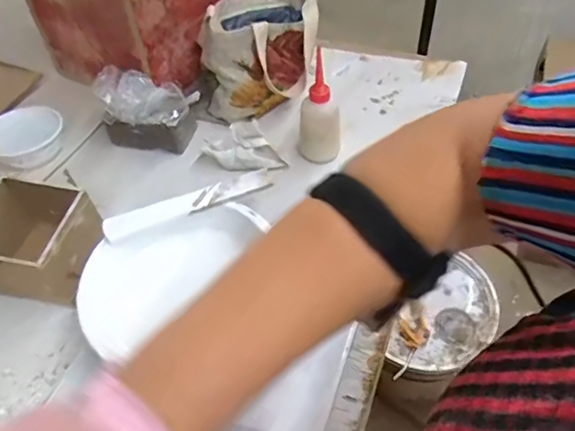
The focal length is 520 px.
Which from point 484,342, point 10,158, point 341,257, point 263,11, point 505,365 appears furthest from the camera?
point 484,342

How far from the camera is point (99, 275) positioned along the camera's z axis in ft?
1.91

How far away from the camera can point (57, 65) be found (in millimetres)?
937

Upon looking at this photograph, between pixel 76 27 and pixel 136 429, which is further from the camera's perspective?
pixel 76 27

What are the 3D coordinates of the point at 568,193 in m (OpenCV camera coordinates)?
(0.114, -0.009, 0.203)

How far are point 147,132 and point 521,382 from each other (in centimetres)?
70.2

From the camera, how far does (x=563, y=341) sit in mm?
203

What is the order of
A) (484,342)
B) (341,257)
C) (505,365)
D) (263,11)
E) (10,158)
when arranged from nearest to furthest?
(505,365) < (341,257) < (10,158) < (263,11) < (484,342)

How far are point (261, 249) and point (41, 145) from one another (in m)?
0.66

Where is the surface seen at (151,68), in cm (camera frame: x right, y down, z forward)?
(-21.0, -22.7, 81.0)

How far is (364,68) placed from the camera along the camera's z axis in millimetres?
932

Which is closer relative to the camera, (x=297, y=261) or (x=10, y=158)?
(x=297, y=261)

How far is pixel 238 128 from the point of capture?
768 mm

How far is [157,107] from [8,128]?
21.5 cm

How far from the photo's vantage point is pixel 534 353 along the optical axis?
0.21 m

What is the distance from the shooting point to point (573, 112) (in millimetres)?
205

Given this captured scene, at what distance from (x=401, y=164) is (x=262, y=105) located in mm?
610

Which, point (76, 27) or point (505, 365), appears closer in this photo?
point (505, 365)

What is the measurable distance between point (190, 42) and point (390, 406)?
0.91 m

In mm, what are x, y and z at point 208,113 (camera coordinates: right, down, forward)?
(-130, -168, 858)

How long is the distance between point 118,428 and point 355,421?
14.89 inches

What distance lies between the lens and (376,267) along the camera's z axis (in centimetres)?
25.2

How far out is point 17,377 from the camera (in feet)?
2.02
